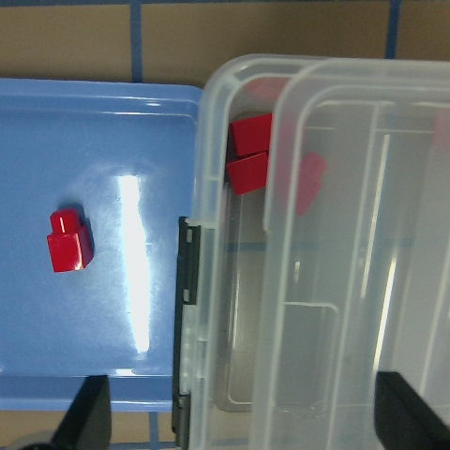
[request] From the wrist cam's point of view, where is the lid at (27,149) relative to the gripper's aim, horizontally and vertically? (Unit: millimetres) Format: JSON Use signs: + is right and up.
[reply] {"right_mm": -185, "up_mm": 102}
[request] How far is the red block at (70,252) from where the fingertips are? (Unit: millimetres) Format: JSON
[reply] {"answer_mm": 287}
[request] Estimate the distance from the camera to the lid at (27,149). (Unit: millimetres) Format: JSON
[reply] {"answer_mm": 415}
